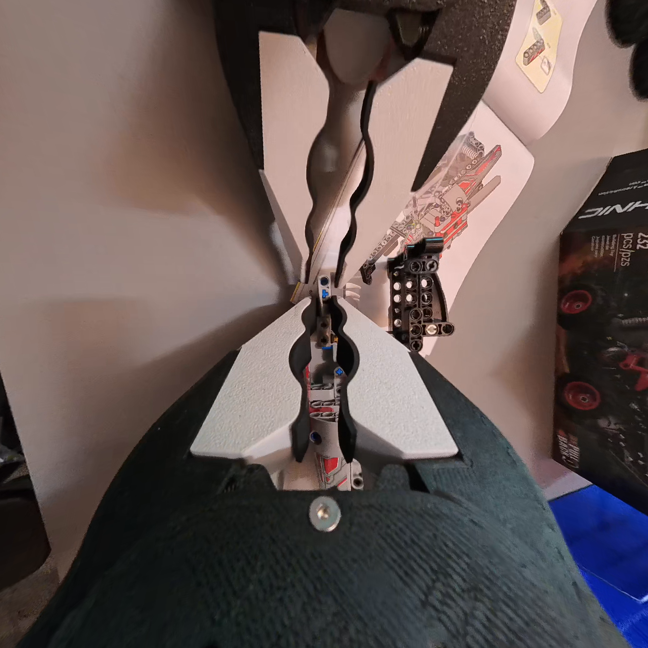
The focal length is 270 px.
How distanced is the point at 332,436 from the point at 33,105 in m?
0.228

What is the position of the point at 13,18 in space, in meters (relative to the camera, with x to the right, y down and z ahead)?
(-0.140, -0.138, 0.123)

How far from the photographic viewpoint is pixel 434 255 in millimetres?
134

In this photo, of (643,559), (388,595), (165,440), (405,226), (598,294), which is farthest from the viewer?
(643,559)

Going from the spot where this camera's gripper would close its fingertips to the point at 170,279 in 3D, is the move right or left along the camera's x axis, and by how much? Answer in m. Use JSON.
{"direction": "left", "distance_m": 0.092}

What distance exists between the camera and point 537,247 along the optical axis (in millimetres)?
252

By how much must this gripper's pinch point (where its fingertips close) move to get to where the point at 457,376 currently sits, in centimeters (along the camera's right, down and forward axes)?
(12.4, 6.3, 10.0)

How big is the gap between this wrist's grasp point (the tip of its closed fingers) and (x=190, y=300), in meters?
0.085

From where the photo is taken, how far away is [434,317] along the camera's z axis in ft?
0.490

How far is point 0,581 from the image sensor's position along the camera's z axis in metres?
0.196

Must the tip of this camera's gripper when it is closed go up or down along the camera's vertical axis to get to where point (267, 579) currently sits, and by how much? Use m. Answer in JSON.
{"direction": "down", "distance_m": 0.054}

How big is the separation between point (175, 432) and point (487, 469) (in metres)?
0.074

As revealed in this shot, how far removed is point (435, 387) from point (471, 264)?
190mm

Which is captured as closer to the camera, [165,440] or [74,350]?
[165,440]

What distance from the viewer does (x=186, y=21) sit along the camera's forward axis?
14.2 centimetres

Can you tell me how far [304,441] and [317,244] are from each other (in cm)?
14.0

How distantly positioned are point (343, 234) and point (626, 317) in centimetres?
24.9

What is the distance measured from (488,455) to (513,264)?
0.242m

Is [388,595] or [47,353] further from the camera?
[47,353]

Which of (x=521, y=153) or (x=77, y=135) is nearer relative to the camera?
(x=77, y=135)

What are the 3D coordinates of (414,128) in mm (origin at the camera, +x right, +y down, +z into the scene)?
(35, -74, 104)

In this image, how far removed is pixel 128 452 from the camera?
6.87 inches

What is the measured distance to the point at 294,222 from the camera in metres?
0.129

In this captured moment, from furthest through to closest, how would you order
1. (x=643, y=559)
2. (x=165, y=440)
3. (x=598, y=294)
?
(x=643, y=559) > (x=598, y=294) > (x=165, y=440)

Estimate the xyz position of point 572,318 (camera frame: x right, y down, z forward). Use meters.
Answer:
(0.243, -0.005, 0.266)

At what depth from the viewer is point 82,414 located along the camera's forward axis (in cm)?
16.2

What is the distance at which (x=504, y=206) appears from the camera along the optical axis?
0.722ft
